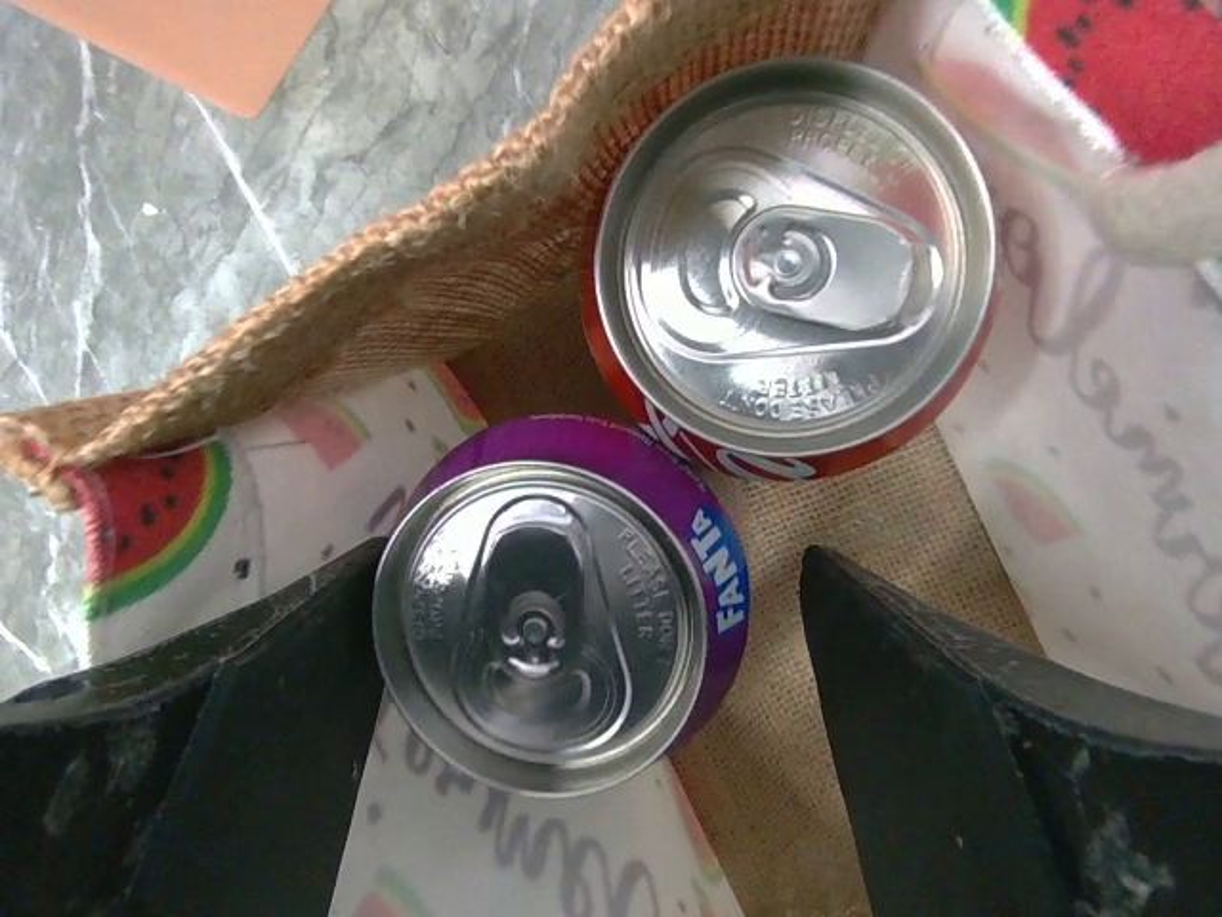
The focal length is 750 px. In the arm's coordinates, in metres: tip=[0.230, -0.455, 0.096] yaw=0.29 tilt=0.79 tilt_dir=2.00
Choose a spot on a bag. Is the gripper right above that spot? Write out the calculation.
Bag: at (757, 784)
Going straight down, the gripper lands at: (615, 557)
Offset right in the picture ~ 0.033 m
Offset up in the picture ~ -0.086 m
Picture right, in the arm's axes = (cos(yaw), sin(yaw)) = (cos(0.29), sin(0.29)) = (0.958, 0.286)
Picture up, in the arm's axes = (-sin(yaw), cos(yaw)) = (-0.286, 0.958)
Move = offset right * picture right + offset up * picture up = 0.033 * (0.958, 0.286) + (-0.086) * (-0.286, 0.958) = (0.056, -0.073) m
Goal = tip + move = (0.230, -0.455) + (0.056, -0.073) = (0.286, -0.528) m
Length of the move = sqrt(0.056**2 + (-0.073)**2) = 0.092 m
Lined up (within 0.02 m)? 0.092 >= 0.02, so no
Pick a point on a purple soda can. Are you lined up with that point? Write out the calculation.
Purple soda can: at (562, 593)
Going straight down, the gripper lands at: (615, 557)
Offset right in the picture ~ -0.002 m
Offset up in the picture ~ 0.003 m
Picture right, in the arm's axes = (cos(yaw), sin(yaw)) = (cos(0.29), sin(0.29)) = (0.958, 0.286)
Picture up, in the arm's axes = (-sin(yaw), cos(yaw)) = (-0.286, 0.958)
Move = offset right * picture right + offset up * picture up = -0.002 * (0.958, 0.286) + 0.003 * (-0.286, 0.958) = (-0.003, 0.002) m
Goal = tip + move = (0.230, -0.455) + (-0.003, 0.002) = (0.227, -0.453) m
Length of the move = sqrt((-0.003)**2 + 0.002**2) = 0.004 m
Lined up (within 0.02 m)? 0.004 < 0.02, so yes
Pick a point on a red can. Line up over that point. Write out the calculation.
Red can: at (795, 243)
Going straight down, the gripper lands at: (615, 557)
Offset right in the picture ~ 0.031 m
Offset up in the picture ~ 0.053 m
Picture right, in the arm's axes = (cos(yaw), sin(yaw)) = (cos(0.29), sin(0.29)) = (0.958, 0.286)
Picture up, in the arm's axes = (-sin(yaw), cos(yaw)) = (-0.286, 0.958)
Move = offset right * picture right + offset up * picture up = 0.031 * (0.958, 0.286) + 0.053 * (-0.286, 0.958) = (0.015, 0.060) m
Goal = tip + move = (0.230, -0.455) + (0.015, 0.060) = (0.245, -0.395) m
Length of the move = sqrt(0.015**2 + 0.060**2) = 0.062 m
Already lined up (within 0.02 m)? 0.062 >= 0.02, so no
